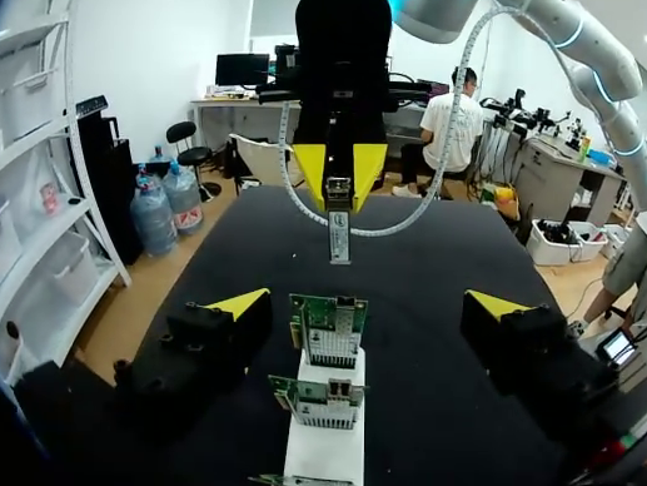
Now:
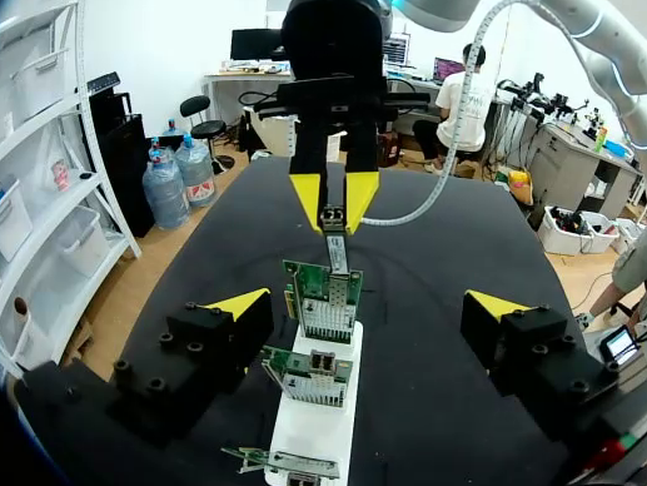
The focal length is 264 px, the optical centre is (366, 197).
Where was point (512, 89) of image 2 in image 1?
[494, 107]
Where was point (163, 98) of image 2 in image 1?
[148, 126]
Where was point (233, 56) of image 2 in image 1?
[218, 82]
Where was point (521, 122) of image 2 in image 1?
[504, 139]
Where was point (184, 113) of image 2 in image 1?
[171, 139]
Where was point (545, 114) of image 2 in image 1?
[527, 129]
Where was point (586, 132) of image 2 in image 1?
[569, 143]
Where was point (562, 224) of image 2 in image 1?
[550, 236]
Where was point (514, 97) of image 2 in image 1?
[497, 114]
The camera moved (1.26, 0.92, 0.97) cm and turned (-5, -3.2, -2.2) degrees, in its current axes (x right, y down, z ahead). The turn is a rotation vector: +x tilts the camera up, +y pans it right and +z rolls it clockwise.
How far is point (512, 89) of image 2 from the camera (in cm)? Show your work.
Same point in image 1: (494, 107)
Lens distortion: too large to triangulate
Depth ~ 194.3 cm
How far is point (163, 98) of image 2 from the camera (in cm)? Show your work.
Same point in image 1: (148, 126)
Lens distortion: too large to triangulate
Depth ~ 161.3 cm
